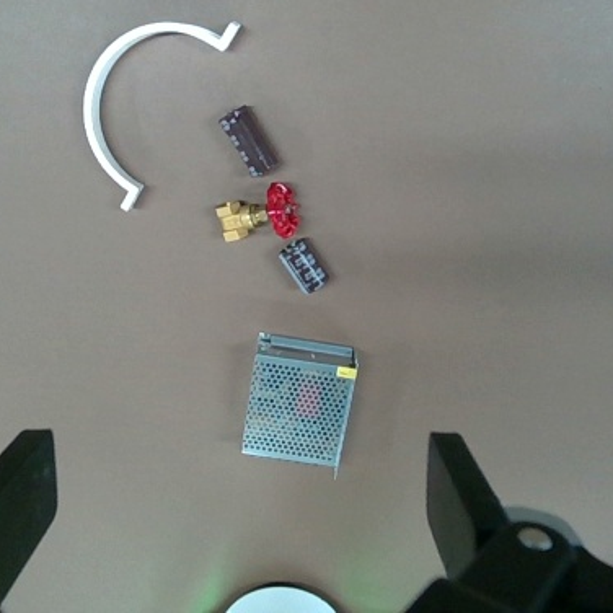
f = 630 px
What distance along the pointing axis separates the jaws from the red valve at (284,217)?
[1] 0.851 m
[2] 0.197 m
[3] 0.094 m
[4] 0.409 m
[4]
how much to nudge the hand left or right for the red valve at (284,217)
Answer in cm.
1.3 cm right.
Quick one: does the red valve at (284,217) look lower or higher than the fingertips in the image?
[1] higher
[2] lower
[1]
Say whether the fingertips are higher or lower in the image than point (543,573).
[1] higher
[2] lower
[1]
